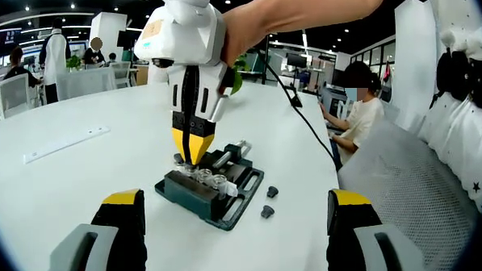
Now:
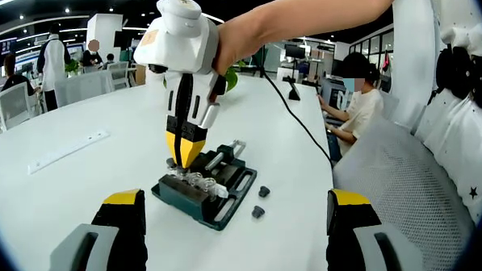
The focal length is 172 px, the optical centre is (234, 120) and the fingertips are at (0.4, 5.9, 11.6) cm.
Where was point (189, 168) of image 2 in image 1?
[198, 164]
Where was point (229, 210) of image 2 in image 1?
[238, 210]
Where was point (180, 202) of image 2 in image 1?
[186, 199]
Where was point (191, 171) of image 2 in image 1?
[200, 168]
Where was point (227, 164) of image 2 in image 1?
[234, 163]
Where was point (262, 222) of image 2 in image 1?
[270, 222]
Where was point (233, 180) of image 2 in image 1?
[241, 179]
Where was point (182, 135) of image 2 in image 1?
[191, 131]
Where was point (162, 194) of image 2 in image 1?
[167, 191]
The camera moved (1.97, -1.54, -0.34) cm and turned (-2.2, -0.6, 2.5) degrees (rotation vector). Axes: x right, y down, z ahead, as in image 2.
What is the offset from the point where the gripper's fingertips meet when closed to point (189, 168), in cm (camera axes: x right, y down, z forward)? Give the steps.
In image 1: (198, 164)
Lens distortion: too large to triangulate
Estimated depth ≈ 25.9 cm
Right of the camera ≈ -7.1 cm
Down from the camera ≈ 7.5 cm
From the fingertips = (right, down, depth) - fingertips = (-7.1, 7.5, 25.9) - (0.4, 5.9, 11.6) = (-7.5, 1.6, 14.3) cm
Between the fingers? no
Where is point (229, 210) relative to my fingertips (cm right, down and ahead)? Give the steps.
In image 1: (238, 210)
Lens distortion: too large to triangulate
Estimated depth ≈ 23.1 cm
Right of the camera ≈ -0.7 cm
Down from the camera ≈ 13.5 cm
From the fingertips = (right, down, depth) - fingertips = (-0.7, 13.5, 23.1) - (0.4, 5.9, 11.6) = (-1.1, 7.6, 11.5) cm
Between the fingers? no
